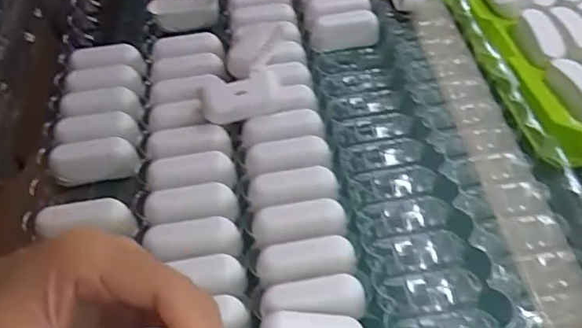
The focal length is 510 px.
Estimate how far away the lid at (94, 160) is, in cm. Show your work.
Opposite edges: (48, 170), (138, 155)
Real span: about 7.0 cm
Apparent span = sqrt((138 - 48)^2 + (170 - 155)^2) = 91 px
Depth = focal length * real span / apparent span = 510 * 7.0 / 91 = 39.2 cm
